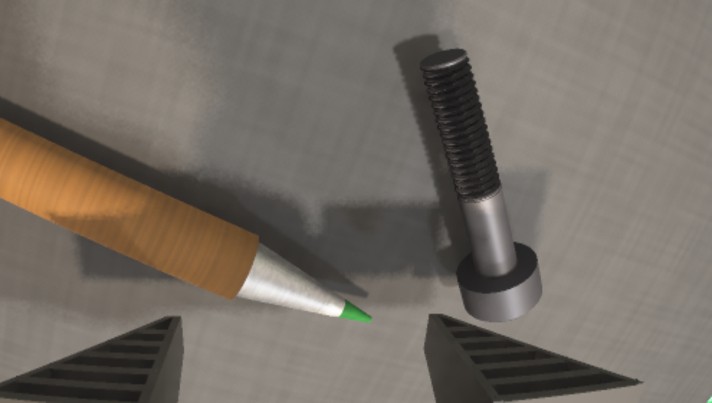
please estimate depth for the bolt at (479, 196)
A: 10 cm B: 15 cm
B

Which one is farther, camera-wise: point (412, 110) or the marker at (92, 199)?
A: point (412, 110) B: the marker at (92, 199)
A

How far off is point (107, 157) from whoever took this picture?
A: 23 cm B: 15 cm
B

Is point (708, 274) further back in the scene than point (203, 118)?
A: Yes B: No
A

